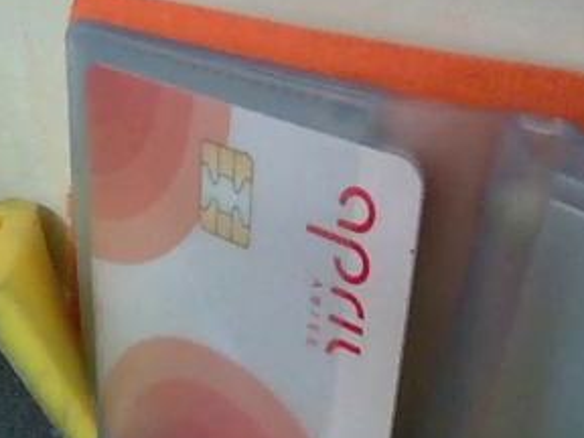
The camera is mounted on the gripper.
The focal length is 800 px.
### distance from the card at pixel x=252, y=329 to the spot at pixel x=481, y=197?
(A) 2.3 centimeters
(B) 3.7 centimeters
(B) 3.7 centimeters

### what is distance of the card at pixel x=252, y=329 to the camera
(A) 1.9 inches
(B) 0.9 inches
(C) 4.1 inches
(C) 4.1 inches

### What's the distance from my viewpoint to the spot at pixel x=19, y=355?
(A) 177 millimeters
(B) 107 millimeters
(B) 107 millimeters

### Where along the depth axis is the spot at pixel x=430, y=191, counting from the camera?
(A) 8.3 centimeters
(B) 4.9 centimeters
(A) 8.3 centimeters

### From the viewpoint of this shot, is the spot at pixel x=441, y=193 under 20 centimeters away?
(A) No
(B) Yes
(B) Yes

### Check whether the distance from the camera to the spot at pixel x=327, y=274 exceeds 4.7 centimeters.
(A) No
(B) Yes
(B) Yes

